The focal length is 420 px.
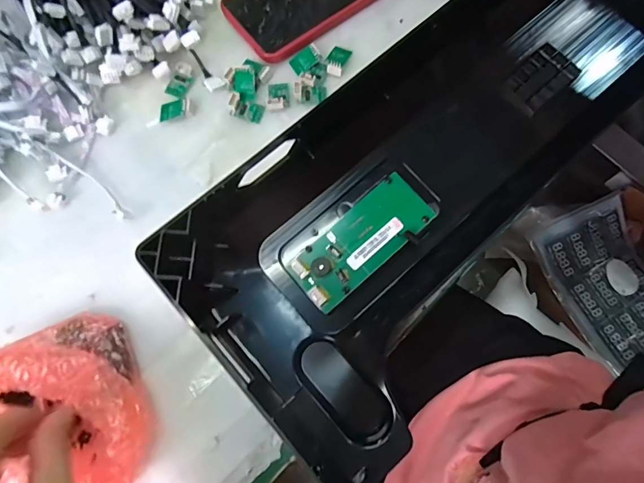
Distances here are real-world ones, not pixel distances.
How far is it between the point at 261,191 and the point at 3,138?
0.210m

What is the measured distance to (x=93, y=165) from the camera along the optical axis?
351mm

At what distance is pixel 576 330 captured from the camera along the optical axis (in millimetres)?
781

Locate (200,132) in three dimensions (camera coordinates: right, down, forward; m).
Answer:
(-0.097, -0.090, 0.352)

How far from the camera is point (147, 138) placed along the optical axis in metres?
0.355

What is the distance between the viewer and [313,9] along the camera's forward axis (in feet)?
1.604

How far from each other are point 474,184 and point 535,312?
1.155ft

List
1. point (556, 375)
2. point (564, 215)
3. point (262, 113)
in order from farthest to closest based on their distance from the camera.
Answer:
point (564, 215) > point (556, 375) > point (262, 113)

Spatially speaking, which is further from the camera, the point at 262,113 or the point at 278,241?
the point at 262,113

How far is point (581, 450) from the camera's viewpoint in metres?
0.260

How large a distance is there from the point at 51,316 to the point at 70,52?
0.206m

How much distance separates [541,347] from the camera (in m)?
0.469

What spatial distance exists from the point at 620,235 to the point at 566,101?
700 millimetres

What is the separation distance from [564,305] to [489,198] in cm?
63.2

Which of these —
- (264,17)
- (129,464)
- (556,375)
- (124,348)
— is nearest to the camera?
(129,464)

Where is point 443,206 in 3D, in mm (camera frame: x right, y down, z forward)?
(95, -27, 314)

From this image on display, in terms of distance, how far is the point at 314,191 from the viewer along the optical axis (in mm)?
332

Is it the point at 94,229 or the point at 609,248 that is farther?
the point at 609,248

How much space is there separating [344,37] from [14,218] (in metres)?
0.299

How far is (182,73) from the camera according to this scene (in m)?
0.362

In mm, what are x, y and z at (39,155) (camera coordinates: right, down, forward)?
(-215, -66, 345)

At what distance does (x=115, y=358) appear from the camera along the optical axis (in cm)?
29.9

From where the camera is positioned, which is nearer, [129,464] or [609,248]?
[129,464]
